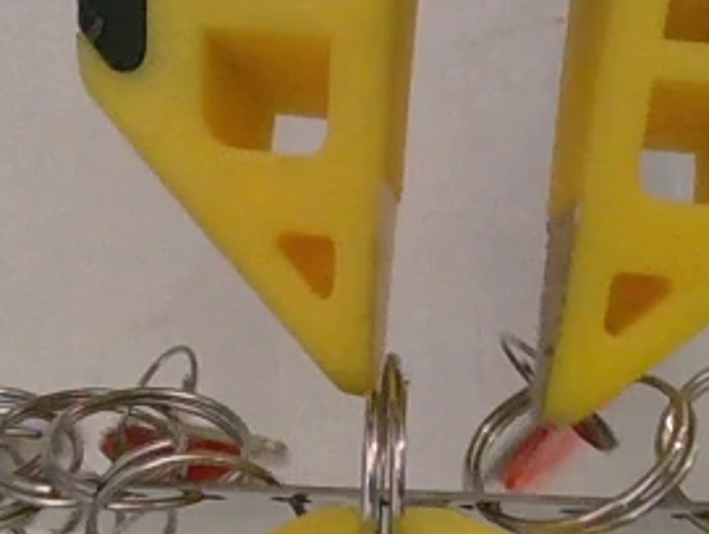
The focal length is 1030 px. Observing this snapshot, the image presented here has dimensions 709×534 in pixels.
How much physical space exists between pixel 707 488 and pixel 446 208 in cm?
9.7

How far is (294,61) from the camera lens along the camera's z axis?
89mm

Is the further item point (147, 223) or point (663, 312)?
point (147, 223)

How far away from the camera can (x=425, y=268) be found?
280mm

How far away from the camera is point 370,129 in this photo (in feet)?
0.277

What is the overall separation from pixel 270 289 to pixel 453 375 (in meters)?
0.187

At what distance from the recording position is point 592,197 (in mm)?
83

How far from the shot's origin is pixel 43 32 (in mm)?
324

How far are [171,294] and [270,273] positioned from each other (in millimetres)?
211

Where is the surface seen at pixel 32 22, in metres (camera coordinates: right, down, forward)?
(-0.103, -0.078, 0.325)

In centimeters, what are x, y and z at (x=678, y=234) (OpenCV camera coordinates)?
(2.6, -0.3, 8.3)

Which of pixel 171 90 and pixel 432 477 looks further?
pixel 432 477

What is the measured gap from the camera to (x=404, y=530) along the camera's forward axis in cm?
8.8

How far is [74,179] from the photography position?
0.310 metres

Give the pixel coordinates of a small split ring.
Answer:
(388, 443)

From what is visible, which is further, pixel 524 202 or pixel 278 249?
pixel 524 202

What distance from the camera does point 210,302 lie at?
0.292 metres

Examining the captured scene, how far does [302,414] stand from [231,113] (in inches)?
7.66
